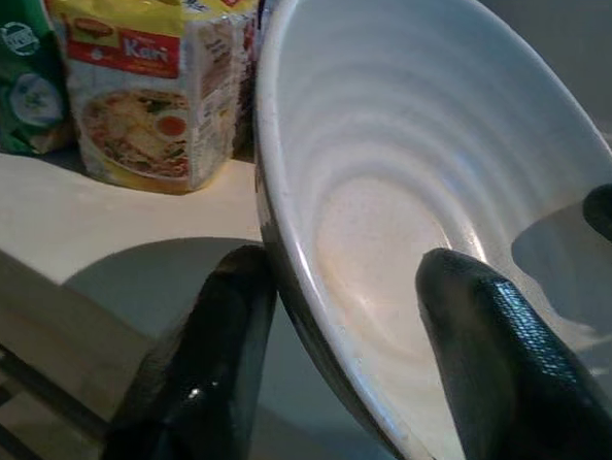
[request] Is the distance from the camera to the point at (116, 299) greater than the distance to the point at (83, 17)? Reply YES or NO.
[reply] NO
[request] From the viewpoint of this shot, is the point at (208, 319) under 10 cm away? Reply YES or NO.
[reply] YES
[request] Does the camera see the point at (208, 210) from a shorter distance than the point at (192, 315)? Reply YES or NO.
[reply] NO
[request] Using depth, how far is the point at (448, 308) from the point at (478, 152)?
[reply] 12.2 cm
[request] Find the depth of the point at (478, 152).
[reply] 18.3 cm
